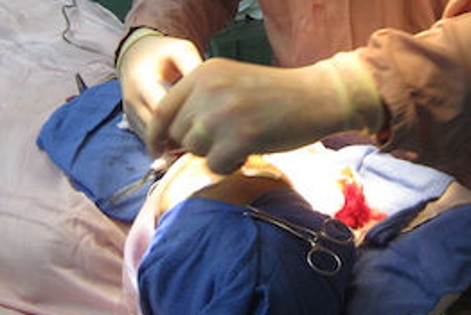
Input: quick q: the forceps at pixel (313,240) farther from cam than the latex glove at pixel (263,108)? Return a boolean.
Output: true
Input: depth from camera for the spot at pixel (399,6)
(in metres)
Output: 1.7 m
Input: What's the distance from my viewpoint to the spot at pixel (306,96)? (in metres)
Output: 1.4 m
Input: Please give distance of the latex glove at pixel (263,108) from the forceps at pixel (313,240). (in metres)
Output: 0.3 m
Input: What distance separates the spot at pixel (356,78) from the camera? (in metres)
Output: 1.4 m
